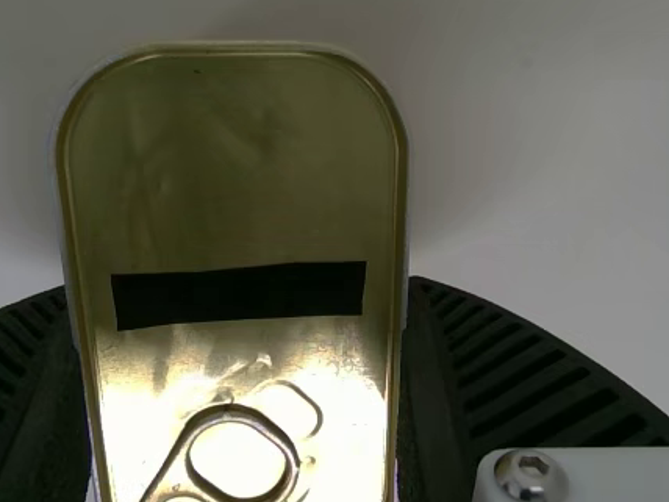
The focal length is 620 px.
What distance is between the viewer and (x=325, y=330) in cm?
10.4

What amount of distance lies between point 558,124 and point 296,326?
88 mm

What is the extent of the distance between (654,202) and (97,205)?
0.446 ft

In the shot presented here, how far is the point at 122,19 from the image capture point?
13.1 cm

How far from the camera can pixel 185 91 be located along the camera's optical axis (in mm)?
92

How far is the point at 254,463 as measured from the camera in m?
0.107

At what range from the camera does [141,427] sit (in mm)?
102

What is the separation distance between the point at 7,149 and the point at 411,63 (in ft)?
0.311

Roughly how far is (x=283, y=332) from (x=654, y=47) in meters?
0.113

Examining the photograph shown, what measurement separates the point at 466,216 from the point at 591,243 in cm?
3.5

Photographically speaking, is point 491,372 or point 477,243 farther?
point 477,243

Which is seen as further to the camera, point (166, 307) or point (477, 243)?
point (477, 243)

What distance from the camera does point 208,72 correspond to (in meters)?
0.092

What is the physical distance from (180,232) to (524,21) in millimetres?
96

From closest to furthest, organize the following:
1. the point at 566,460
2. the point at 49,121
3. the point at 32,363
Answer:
the point at 566,460 < the point at 32,363 < the point at 49,121

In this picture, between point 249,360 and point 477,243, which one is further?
point 477,243

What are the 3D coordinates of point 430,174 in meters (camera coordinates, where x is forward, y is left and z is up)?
(0.151, -0.023, 0.018)

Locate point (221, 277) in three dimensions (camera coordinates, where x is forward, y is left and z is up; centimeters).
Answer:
(9.9, 1.9, -0.4)

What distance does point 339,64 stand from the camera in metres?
0.095

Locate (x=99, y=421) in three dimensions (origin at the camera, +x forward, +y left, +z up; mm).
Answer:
(100, 39, -29)

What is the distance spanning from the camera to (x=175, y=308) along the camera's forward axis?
0.099 meters

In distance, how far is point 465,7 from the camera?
14.0 cm

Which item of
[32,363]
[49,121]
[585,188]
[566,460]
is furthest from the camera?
[585,188]
